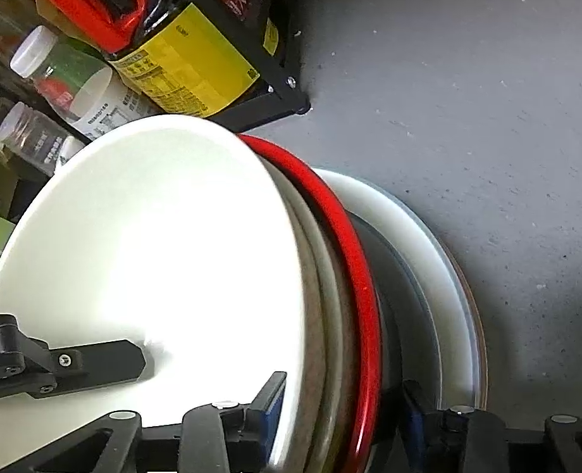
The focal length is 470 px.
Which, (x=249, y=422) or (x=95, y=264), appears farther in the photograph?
(x=95, y=264)

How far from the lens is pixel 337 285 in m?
0.117

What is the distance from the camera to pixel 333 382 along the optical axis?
0.106 meters

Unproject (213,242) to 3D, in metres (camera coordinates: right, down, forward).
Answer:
(-0.031, 0.002, 0.185)

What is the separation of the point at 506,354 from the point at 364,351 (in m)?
0.089

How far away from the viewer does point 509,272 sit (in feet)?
0.581

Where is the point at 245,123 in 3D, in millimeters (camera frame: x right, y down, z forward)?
(-31, -73, 298)

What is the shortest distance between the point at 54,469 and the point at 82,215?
135 millimetres

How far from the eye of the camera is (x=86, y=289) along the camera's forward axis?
19.8 cm

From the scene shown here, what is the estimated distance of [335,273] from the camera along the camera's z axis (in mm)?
119

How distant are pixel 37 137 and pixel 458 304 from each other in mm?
331

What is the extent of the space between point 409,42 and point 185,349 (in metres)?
0.214

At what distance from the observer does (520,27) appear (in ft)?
0.727

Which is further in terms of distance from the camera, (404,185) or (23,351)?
(404,185)

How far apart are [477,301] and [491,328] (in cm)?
1.3

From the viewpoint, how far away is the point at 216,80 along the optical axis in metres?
0.268

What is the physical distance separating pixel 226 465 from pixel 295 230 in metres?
0.060

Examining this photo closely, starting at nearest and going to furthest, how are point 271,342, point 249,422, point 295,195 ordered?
point 249,422 < point 295,195 < point 271,342

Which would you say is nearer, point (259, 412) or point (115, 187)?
point (259, 412)

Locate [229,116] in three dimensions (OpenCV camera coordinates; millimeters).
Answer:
(-40, -77, 292)

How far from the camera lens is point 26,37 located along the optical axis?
0.920 feet

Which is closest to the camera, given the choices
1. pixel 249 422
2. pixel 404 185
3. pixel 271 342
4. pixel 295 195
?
pixel 249 422

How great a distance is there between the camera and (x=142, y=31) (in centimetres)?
22.8
